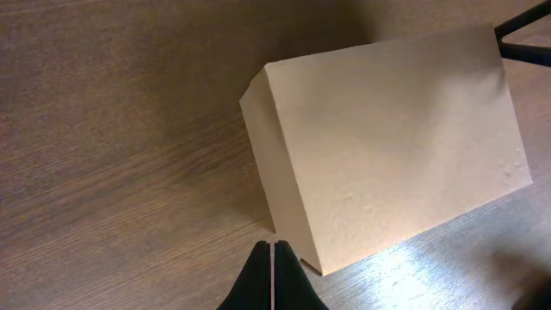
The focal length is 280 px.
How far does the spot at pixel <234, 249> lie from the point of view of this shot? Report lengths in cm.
About 25.9 cm.

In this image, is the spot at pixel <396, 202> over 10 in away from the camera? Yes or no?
No.

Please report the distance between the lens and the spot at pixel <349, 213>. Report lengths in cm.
About 17.9 cm.

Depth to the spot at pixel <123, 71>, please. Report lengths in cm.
About 24.1 cm.

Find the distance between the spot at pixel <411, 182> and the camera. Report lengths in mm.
About 193 mm.

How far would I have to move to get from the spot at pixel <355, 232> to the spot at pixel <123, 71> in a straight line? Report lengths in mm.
About 229 mm.

